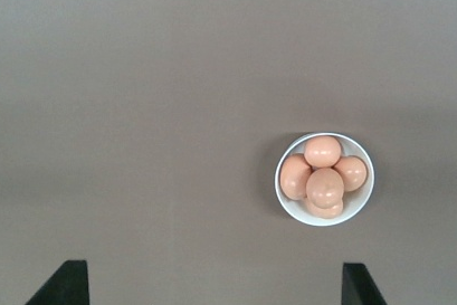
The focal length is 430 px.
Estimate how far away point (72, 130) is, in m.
0.546
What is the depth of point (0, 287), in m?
0.593
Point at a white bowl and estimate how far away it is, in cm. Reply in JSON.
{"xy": [354, 199], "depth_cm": 52.9}
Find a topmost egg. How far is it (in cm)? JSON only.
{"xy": [323, 151], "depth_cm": 50.6}
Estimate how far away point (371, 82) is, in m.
0.535
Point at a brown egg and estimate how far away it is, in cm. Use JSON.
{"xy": [352, 169], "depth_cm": 51.0}
